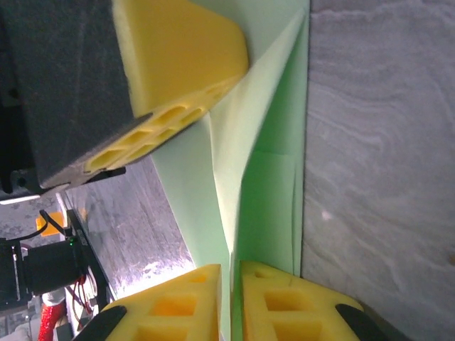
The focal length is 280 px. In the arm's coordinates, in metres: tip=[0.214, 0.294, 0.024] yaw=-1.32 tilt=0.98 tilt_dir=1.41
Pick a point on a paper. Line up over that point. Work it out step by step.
Paper: at (250, 135)
Where the gripper would land: (231, 275)
Gap right in the picture ≈ 0.006 m
Gap up in the picture ≈ 0.046 m
Picture right, in the arm's axes = (cos(yaw), sin(yaw)) = (cos(-1.32), sin(-1.32)) = (0.248, -0.969)
Picture up, in the arm's axes = (-sin(yaw), cos(yaw)) = (0.969, 0.248)
Move = gap right * picture right + gap up * picture up = 0.006 * (0.248, -0.969) + 0.046 * (0.969, 0.248) = (0.046, 0.006) m
New position = tip + move = (0.214, 0.294) + (0.046, 0.006) = (0.260, 0.300) m
Distance to move = sqrt(0.046^2 + 0.006^2) = 0.046 m
Lined up to begin with (within 0.02 m)? 0.046 >= 0.02, so no
